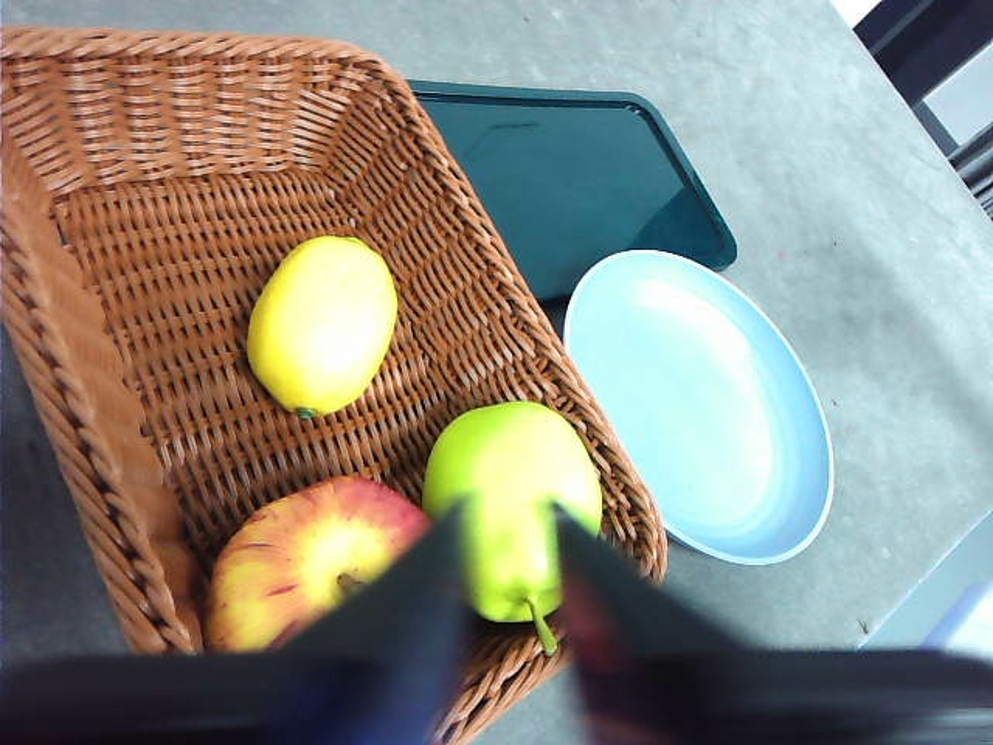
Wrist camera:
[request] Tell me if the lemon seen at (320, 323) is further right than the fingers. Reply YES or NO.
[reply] NO
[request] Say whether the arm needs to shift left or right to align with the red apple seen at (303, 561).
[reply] left
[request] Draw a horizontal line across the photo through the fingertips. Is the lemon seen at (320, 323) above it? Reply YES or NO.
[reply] YES
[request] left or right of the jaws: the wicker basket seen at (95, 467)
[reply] left
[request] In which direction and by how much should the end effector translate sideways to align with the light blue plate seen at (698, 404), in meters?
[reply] 0.118 m to the right
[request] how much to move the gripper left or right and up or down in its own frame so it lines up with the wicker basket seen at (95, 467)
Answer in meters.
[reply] 0.121 m to the left, 0.027 m down
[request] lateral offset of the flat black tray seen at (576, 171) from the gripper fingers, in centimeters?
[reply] 4.6 cm to the right
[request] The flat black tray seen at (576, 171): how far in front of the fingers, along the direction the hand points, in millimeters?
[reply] about 396 mm
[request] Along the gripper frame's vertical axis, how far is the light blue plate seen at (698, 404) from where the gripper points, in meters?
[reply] 0.101 m down
